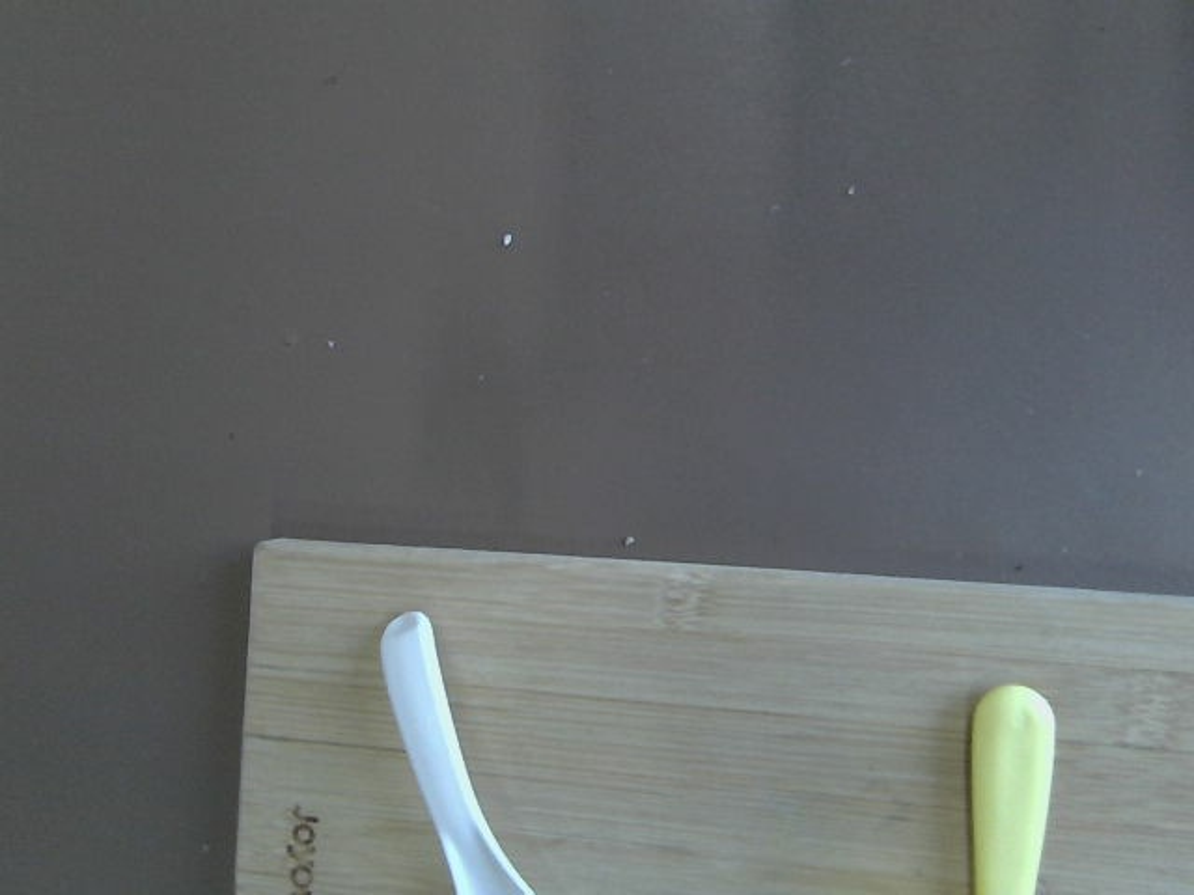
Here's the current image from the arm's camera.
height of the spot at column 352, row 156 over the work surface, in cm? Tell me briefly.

The spot at column 352, row 156 is 0 centimeters above the work surface.

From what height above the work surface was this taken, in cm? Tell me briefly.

The camera is 28 centimeters above the work surface.

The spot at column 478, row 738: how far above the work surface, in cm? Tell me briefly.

The spot at column 478, row 738 is 2 centimeters above the work surface.

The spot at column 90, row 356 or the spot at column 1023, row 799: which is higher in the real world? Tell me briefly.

The one that's higher is the spot at column 1023, row 799.

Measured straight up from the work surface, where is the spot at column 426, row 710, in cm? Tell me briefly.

The spot at column 426, row 710 is 3 centimeters above the work surface.

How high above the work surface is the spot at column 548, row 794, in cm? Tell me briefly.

The spot at column 548, row 794 is 2 centimeters above the work surface.

